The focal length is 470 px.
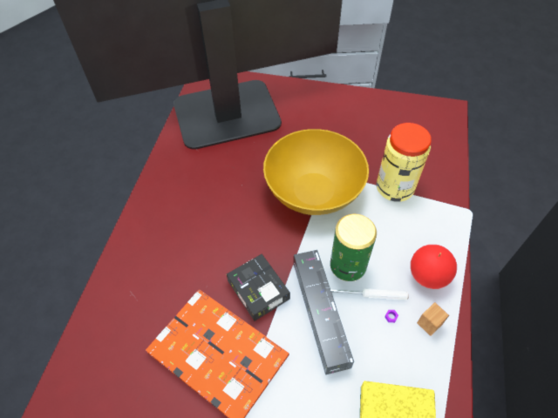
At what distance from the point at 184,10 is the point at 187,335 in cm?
56.5

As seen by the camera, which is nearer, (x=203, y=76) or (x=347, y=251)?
(x=347, y=251)

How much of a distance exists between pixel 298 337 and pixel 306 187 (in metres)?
0.307

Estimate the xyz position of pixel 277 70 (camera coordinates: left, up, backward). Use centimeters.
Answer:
(0.5, 51.1, -173.7)

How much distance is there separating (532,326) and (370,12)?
106.3 centimetres

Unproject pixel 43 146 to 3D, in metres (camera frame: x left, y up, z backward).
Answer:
(1.017, 0.269, -2.040)

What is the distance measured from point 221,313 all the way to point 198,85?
58.9 centimetres

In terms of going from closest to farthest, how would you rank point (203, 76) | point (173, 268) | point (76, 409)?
1. point (76, 409)
2. point (173, 268)
3. point (203, 76)

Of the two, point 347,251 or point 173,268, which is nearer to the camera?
point 347,251

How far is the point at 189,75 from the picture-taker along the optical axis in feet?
3.129

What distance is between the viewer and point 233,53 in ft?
2.991

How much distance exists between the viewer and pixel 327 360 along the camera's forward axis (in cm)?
71.7

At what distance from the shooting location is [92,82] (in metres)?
0.900

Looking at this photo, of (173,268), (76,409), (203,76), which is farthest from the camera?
(203,76)

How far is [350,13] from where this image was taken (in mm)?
1505

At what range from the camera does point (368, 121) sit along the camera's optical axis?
1.057 m

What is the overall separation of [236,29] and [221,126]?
0.217 metres

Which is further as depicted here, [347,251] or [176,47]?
[176,47]

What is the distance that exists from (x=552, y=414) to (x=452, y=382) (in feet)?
2.022

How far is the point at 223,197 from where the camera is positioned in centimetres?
94.1

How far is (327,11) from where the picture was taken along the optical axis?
932 millimetres

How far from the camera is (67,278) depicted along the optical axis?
1.680 metres

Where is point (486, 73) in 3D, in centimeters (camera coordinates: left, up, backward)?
(-100.0, 65.5, -228.4)
